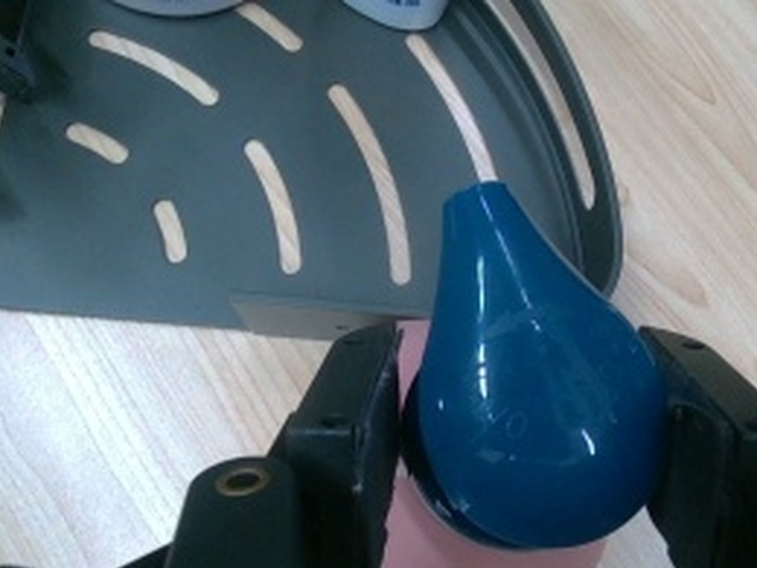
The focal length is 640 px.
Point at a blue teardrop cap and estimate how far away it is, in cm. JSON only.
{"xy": [537, 400], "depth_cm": 8.6}
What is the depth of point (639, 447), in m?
0.087
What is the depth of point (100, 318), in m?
0.220
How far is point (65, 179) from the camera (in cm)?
22.9
